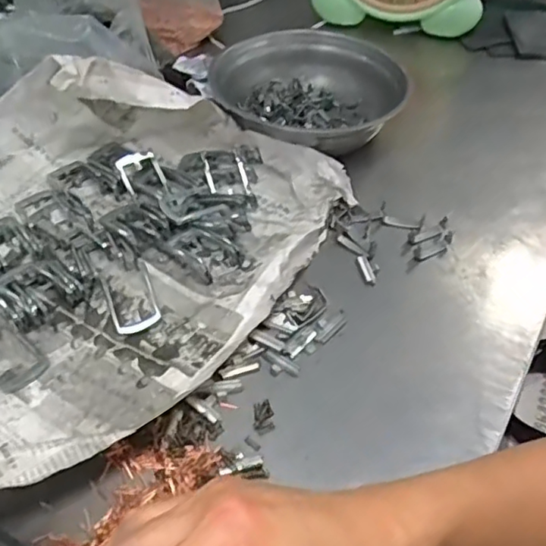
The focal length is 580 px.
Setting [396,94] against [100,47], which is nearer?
[100,47]

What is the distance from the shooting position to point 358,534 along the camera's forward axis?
0.735 feet

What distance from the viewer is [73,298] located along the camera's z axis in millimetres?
446

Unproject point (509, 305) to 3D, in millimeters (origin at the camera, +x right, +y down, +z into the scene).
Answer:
(186, 25, 458)

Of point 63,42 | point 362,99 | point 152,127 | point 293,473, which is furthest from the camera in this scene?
point 362,99

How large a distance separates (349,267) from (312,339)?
0.281ft

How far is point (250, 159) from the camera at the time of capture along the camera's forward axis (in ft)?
1.878

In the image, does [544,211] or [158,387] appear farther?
[544,211]

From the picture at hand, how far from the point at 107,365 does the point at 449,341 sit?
251mm

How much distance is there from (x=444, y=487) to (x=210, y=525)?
4.24 inches

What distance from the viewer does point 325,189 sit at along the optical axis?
540 mm

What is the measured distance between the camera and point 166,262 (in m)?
0.477

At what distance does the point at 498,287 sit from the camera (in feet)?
1.534

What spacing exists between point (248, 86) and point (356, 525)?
0.506 m

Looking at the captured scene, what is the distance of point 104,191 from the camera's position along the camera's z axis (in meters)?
0.539

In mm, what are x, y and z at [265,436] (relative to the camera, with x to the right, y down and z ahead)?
(-5, 107, 380)

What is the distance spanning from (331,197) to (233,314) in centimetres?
16.4

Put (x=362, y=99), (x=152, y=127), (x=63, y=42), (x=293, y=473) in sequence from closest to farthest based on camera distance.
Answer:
(x=293, y=473) < (x=63, y=42) < (x=152, y=127) < (x=362, y=99)

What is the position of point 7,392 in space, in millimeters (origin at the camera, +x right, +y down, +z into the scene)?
(-182, 82, 399)

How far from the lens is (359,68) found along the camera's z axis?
620mm

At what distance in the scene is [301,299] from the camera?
0.456 metres

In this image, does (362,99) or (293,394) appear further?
(362,99)

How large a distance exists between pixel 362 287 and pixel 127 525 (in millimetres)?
283
